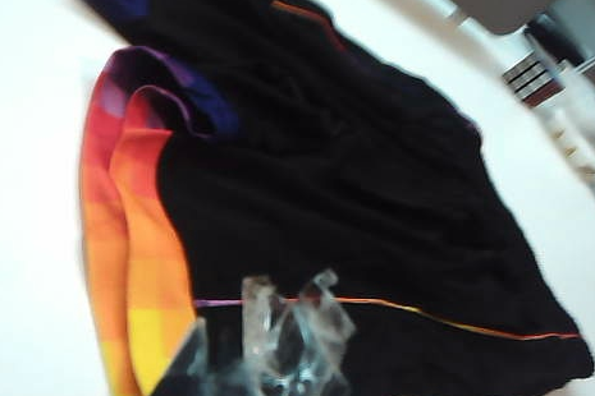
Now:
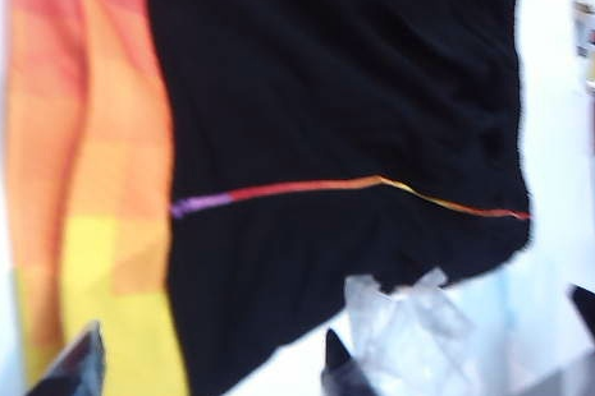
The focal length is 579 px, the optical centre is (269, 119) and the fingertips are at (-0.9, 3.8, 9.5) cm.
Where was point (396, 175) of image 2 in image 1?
[400, 299]
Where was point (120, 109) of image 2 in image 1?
[150, 244]
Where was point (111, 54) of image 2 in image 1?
[140, 216]
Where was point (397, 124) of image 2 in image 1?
[384, 259]
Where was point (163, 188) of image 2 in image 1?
[187, 291]
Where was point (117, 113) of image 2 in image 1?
[148, 246]
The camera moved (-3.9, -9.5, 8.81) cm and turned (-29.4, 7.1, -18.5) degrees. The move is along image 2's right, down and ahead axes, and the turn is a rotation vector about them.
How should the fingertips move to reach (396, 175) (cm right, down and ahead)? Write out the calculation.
In image 1: (400, 299)
Lens distortion: small
With the camera's turn undone = (400, 299) rotated by (29.4, -7.1, 18.5) degrees = (309, 18)
Disparity in y = 18 − 175 = -157 px
Pixels from centre = 18 − 119 = -101 px
Depth = (focal length × move down − pixels from centre × move ahead) / disparity = (579 × (-9.5) − (-101) × 8.81) / (-157) = (-5500.5 − (-889.81)) / (-157) = -4610.69 / (-157) = 29.4 cm
Right of the camera = (x − centre x) × depth / focal length = (396 − 269) × 29.4 / 579 = 6.4 cm
Down from the camera = (y − centre y) × depth / focal length = (175 − 119) × 29.4 / 579 = 2.8 cm
From the fingertips = (right, down, depth) − fingertips = (6.4, 2.8, 29.4) − (-0.9, 3.8, 9.5) = (7.3, -1.0, 19.9) cm
Between the fingers? no
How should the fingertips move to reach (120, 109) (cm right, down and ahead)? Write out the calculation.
In image 1: (150, 244)
Lens distortion: small
With the camera's turn undone = (150, 244) rotated by (29.4, -7.1, 18.5) degrees = (80, -118)
Disparity in y = -118 − 109 = -227 px
Pixels from centre = -118 − 119 = -237 px
Depth = (focal length × move down − pixels from centre × move ahead) / disparity = (579 × (-9.5) − (-237) × 8.81) / (-227) = (-5500.5 − (-2087.97)) / (-227) = -3412.53 / (-227) = 15.0 cm
Right of the camera = (x − centre x) × depth / focal length = (120 − 269) × 15.0 / 579 = -3.9 cm
Down from the camera = (y − centre y) × depth / focal length = (109 − 119) × 15.0 / 579 = -0.3 cm
From the fingertips = (right, down, depth) − fingertips = (-3.9, -0.3, 15.0) − (-0.9, 3.8, 9.5) = (-3.0, -4.1, 5.5) cm
Between the fingers? no
